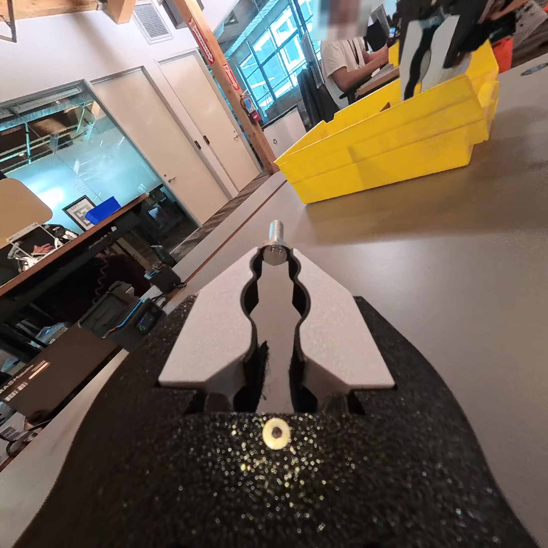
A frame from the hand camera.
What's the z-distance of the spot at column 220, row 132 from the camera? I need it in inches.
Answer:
About 178.9 in
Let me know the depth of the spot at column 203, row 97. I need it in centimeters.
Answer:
About 428.1 cm
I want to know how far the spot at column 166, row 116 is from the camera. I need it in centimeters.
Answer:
About 384.1 cm
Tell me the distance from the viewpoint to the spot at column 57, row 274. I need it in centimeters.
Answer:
About 127.1 cm
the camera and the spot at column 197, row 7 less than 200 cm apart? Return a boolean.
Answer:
False
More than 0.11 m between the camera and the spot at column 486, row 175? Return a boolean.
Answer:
True
